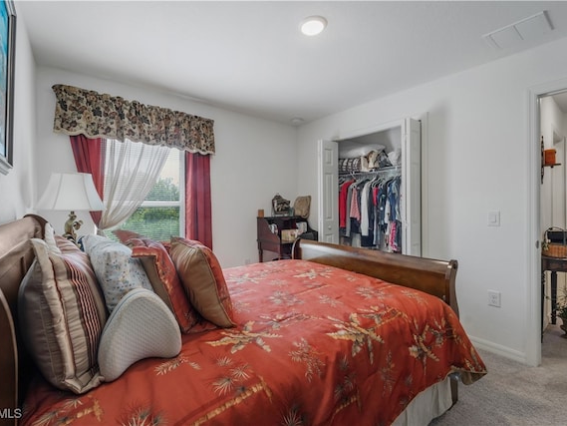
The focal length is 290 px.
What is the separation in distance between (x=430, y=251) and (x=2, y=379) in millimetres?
3213

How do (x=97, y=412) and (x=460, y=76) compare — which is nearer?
(x=97, y=412)

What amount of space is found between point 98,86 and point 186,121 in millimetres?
883

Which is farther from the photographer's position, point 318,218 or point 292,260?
point 318,218

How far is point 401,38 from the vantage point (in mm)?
2165

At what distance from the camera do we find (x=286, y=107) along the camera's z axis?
360cm

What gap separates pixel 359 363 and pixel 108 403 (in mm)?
858

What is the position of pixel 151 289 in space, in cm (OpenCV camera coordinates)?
(-51, 30, 109)

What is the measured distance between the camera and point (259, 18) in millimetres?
1873

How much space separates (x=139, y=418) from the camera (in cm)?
71

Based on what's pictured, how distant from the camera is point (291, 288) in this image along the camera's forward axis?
1.75 metres

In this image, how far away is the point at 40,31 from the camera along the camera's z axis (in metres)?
1.94

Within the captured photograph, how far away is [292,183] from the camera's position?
4.40 meters

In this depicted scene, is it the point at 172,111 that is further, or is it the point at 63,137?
the point at 172,111

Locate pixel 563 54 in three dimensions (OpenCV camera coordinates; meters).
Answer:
(2.08, -1.18, 2.24)

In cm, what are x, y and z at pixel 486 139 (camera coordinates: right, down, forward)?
(179, -65, 262)

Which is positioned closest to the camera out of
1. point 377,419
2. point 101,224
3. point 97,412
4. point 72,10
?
point 97,412

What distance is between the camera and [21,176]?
1741mm

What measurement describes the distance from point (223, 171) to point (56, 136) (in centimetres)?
171

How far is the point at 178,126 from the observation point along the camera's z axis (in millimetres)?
3172

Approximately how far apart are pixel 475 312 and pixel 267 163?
291 centimetres

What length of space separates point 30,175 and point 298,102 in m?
2.68

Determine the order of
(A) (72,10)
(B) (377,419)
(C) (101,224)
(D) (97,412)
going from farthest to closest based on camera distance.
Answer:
(C) (101,224) → (A) (72,10) → (B) (377,419) → (D) (97,412)
